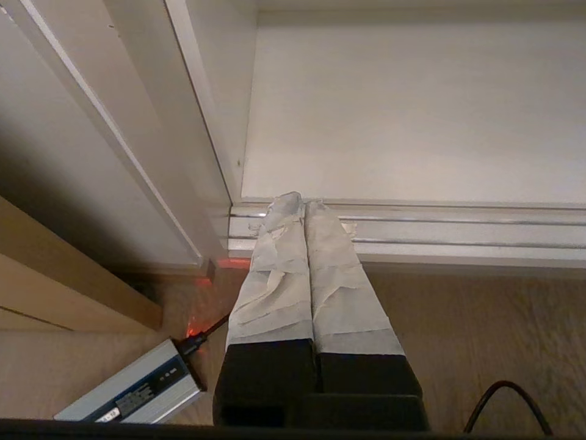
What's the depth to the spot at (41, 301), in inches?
18 inches
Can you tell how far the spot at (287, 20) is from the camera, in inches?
37 inches
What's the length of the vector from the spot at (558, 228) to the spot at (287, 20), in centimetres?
71 centimetres
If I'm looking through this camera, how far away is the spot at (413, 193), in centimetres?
73 centimetres
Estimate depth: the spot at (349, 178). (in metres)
0.74 metres
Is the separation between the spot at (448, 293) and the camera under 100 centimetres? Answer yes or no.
Yes
